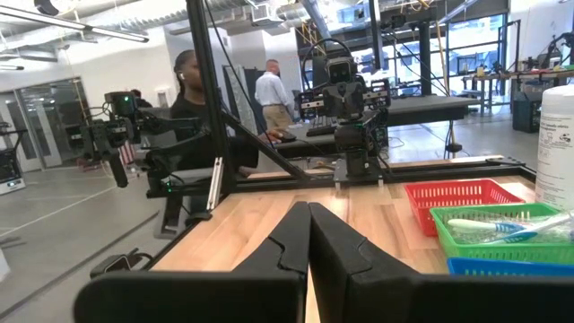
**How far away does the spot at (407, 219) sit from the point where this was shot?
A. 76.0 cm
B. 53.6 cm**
B.

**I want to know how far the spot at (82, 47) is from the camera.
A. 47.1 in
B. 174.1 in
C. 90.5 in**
B.

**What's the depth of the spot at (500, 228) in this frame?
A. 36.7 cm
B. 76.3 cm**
A.

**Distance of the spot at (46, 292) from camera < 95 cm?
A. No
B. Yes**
A.

